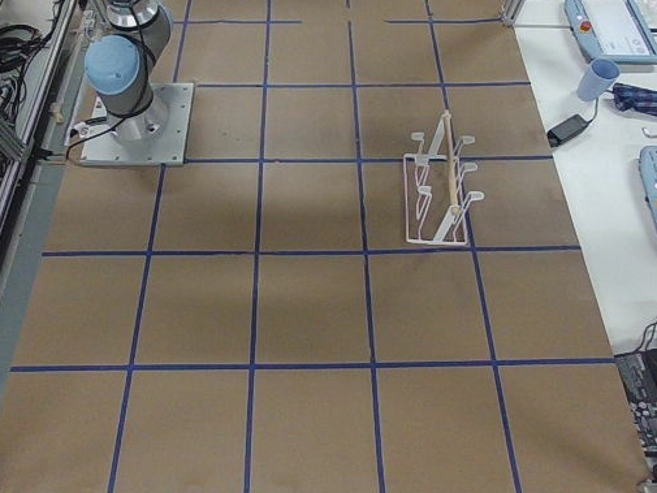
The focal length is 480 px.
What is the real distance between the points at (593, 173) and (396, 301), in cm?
66.4
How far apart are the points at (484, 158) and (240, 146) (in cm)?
60.5
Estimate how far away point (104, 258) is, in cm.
105.7
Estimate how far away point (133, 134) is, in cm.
117.3
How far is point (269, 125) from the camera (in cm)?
123.0
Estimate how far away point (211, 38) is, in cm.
138.6
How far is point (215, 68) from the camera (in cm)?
133.0
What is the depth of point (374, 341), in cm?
96.7
